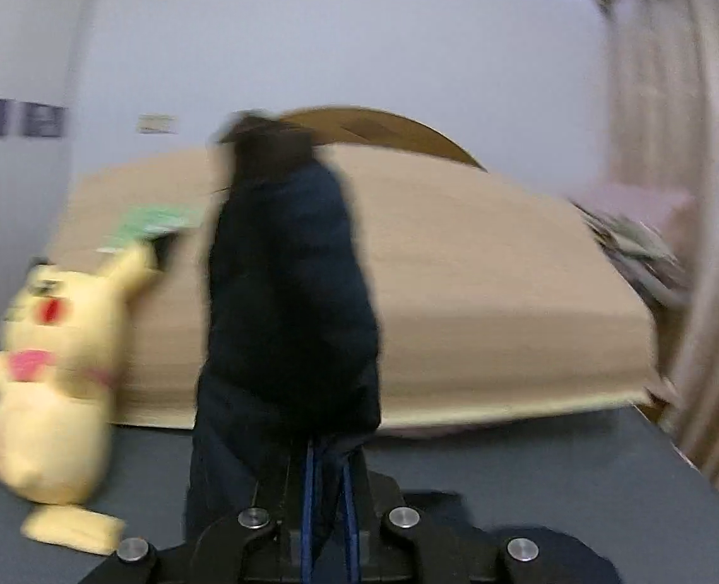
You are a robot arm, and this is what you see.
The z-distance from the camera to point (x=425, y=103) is 61.1 in.
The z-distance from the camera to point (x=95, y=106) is 50.6 in.
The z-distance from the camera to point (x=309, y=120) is 57.0 in.
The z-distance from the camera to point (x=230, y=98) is 55.8 in.
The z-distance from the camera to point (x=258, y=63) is 55.2 in.
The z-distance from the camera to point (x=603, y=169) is 68.4 in.
